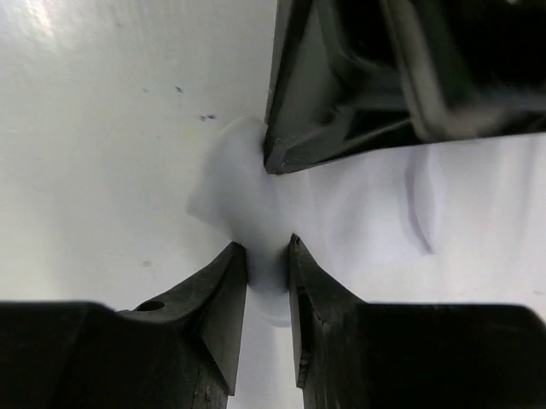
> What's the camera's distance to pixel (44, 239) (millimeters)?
Around 144 millimeters.
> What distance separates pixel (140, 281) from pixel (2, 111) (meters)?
Around 0.090 meters.
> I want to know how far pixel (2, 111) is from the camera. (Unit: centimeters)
Around 12.5 centimeters.
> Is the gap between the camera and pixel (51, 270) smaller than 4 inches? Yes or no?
No.
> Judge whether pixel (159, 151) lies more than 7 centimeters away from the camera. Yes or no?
Yes.
